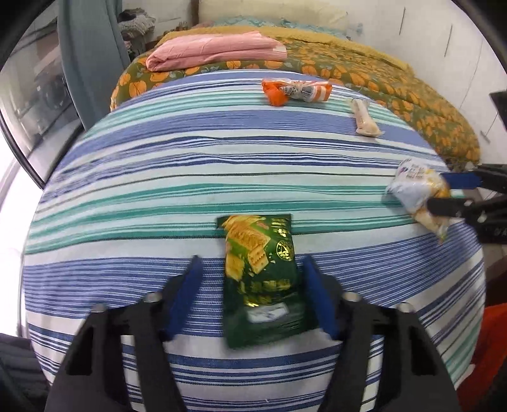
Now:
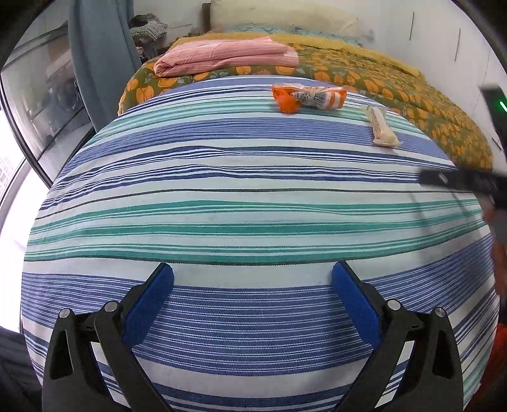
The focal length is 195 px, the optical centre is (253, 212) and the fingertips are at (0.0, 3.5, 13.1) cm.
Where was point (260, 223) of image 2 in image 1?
[255, 201]
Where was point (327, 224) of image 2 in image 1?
[314, 201]
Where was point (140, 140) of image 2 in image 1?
[138, 132]
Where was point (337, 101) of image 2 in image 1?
[323, 95]
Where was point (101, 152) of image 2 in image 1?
[99, 145]
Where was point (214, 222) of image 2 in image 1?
[214, 202]
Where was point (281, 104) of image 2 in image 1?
[270, 98]
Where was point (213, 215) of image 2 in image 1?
[213, 196]
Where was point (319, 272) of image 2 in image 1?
[309, 242]
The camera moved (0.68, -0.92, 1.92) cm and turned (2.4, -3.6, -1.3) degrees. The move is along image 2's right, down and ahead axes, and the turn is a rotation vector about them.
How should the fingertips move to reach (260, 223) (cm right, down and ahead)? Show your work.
In image 1: (255, 201)
Lens distortion: small
With the camera's turn undone = (255, 201) rotated by (-2.4, 3.6, 1.3) degrees = (267, 209)
Parallax in y = 209 - 223 = -14 px
Pixels from centre = 209 - 212 = -3 px
Depth = (focal length × move down - pixels from centre × move ahead) / parallax = (195 × (-0.92) - (-3) × 1.92) / (-14) = (-179.4 - (-5.76)) / (-14) = -173.64 / (-14) = 12.4 cm
Right of the camera = (x - centre x) × depth / focal length = (260 - 253) × 12.4 / 195 = 0.4 cm
Down from the camera = (y - centre y) × depth / focal length = (223 - 212) × 12.4 / 195 = 0.7 cm
Offset = (right, down, depth) - fingertips = (0.4, 0.7, 12.4) - (0.0, 3.5, 13.1) = (0.4, -2.8, -0.7) cm
Between the fingers? no
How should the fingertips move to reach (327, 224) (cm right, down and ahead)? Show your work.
In image 1: (314, 201)
Lens distortion: too large to triangulate
Estimated depth ≈ 13.2 cm
Right of the camera ≈ 5.3 cm
Down from the camera ≈ 0.8 cm
Offset = (right, down, depth) - fingertips = (5.3, 0.8, 13.2) - (0.0, 3.5, 13.1) = (5.3, -2.7, 0.1) cm
Between the fingers? no
